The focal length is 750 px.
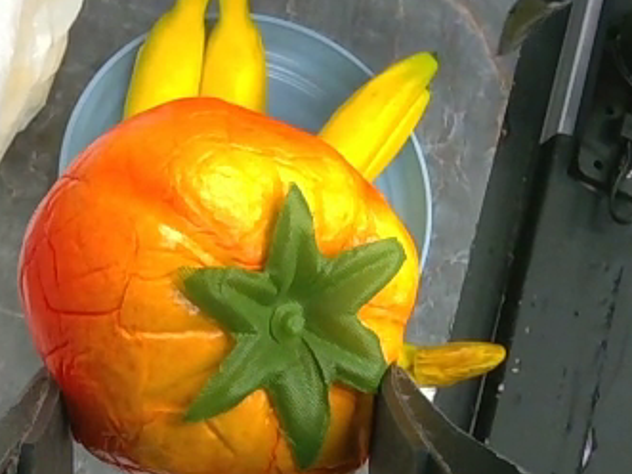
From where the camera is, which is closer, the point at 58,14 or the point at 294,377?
the point at 294,377

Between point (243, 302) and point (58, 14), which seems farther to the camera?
point (58, 14)

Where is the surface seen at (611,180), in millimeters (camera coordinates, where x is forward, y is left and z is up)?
(492, -185, 35)

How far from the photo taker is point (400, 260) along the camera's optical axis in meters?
0.14

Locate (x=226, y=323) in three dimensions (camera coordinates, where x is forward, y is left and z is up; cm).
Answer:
(11.8, 1.4, -1.4)

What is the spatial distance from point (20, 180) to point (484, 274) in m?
0.27

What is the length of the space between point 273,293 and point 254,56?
267mm

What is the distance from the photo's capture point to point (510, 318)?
17.99 inches

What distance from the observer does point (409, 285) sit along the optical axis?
141 mm

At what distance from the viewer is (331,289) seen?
12.7cm

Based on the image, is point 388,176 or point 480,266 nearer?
point 388,176

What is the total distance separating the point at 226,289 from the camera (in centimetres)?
11.5

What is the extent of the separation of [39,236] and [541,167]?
1.377 feet

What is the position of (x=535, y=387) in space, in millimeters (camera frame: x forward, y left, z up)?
(447, -128, -88)

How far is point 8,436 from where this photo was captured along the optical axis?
3.99 inches

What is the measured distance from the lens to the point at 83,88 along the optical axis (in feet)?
1.32

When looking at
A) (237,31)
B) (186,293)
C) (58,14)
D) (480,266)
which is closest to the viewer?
(186,293)

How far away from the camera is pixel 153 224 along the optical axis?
0.12m

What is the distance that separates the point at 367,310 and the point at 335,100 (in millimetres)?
317

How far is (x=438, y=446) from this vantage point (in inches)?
4.06

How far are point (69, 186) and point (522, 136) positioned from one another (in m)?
0.42

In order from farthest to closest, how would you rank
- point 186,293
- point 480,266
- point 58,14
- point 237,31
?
point 480,266, point 237,31, point 58,14, point 186,293

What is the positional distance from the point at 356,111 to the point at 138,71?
108 millimetres
